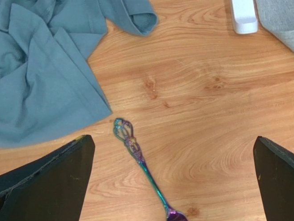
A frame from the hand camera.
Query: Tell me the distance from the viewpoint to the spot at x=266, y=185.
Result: Maybe 0.125 m.
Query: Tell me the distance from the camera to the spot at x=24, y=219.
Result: 0.085 m or so.
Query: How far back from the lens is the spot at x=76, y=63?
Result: It's roughly 0.395 m from the lens.
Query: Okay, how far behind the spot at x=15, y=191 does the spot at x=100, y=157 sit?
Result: Depth difference is 0.304 m.
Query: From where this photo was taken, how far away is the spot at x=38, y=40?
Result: 0.388 m from the camera.
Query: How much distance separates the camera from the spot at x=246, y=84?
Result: Maybe 0.389 m.
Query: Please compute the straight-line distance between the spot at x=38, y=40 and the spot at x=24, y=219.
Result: I get 0.343 m.
